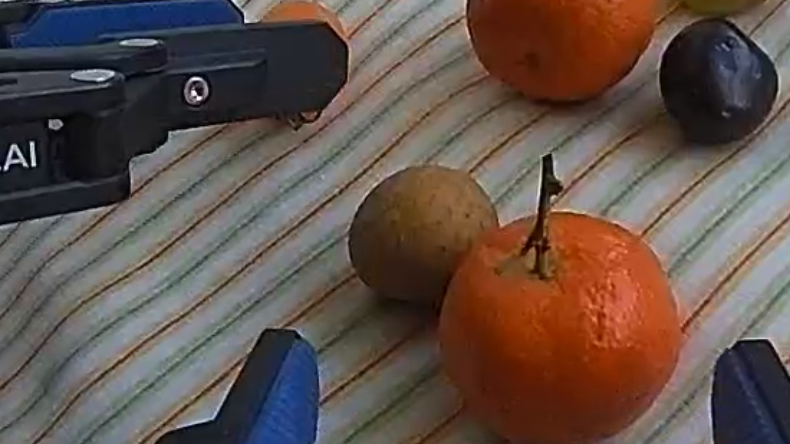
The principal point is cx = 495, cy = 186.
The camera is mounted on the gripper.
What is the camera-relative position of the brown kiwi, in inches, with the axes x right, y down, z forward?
-0.6, 0.7, 5.9
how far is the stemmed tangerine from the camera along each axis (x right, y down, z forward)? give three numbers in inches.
0.3, 1.1, 4.9
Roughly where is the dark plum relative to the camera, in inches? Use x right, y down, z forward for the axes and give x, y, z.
1.6, -0.4, 6.6
